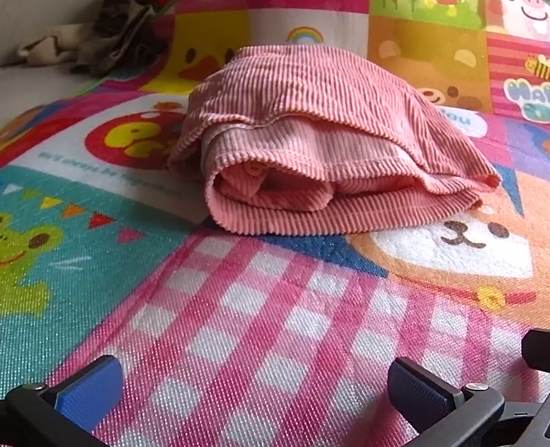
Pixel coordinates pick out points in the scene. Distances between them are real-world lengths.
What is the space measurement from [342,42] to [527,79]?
293 millimetres

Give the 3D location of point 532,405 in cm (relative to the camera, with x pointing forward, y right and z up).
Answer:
(8.3, 6.8, -4.5)

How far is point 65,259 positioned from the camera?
19.3 cm

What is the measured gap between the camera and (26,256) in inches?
7.56

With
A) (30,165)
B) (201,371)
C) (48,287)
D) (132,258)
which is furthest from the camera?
(30,165)

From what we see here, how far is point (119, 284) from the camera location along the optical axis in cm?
18.5

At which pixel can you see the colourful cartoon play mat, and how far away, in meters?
[254, 317], 0.175 meters

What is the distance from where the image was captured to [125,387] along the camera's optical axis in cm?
14.0

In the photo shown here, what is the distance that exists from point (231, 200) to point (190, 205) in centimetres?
2.8

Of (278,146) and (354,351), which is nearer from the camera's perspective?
(354,351)

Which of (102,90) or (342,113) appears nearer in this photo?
(342,113)

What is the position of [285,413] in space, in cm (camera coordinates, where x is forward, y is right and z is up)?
(13.7, 0.4, -6.8)

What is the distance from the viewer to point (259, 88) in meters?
0.26

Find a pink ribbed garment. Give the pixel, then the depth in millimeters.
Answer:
(325, 147), 234 millimeters

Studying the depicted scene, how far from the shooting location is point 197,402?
0.14m

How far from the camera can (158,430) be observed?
0.415ft

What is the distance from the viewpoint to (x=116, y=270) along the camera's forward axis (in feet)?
0.63

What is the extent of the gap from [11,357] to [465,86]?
628 millimetres

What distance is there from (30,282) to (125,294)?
2.04 inches
